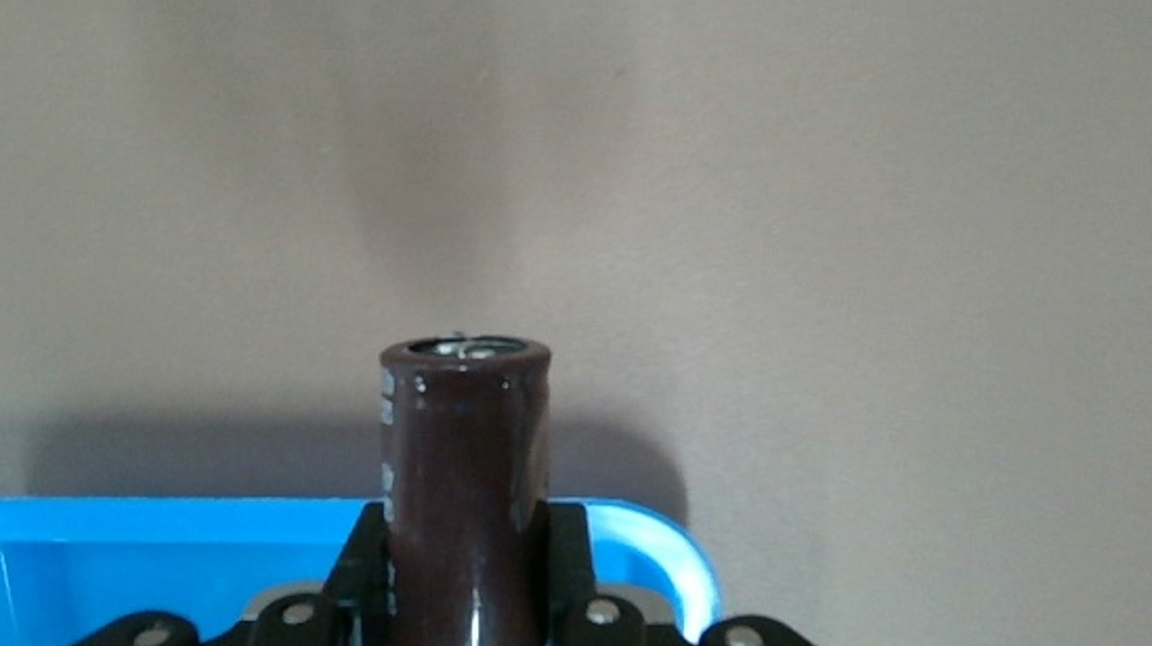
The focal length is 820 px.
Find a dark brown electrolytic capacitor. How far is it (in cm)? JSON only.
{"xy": [466, 397], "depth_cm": 12.5}
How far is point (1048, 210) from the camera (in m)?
0.24
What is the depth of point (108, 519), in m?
0.23
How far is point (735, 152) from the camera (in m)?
0.24
